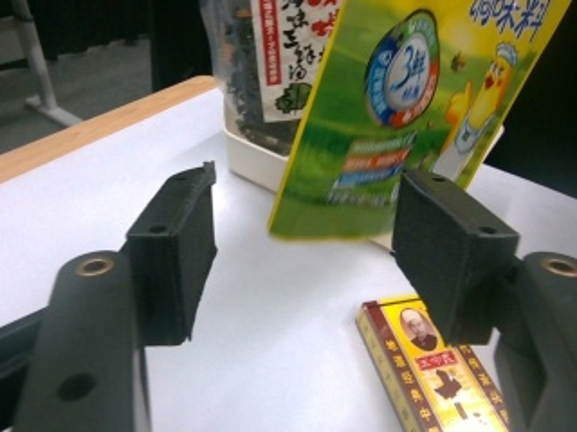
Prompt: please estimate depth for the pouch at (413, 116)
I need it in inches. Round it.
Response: ~7in

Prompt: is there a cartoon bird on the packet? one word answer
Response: yes

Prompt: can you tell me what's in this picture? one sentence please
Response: a black two-fingered gripper is over a white table with a small yellow and brown box, a green and yellow packet, and a clear bag of dark stuff in a pale container.

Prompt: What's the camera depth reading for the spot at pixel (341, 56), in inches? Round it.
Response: ~5in

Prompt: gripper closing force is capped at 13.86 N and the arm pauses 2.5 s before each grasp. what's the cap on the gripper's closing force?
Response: the closing force is capped at 13.86 N.

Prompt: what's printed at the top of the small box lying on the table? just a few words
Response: a portrait of a man

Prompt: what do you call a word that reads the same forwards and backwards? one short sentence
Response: it's called a palindrome.

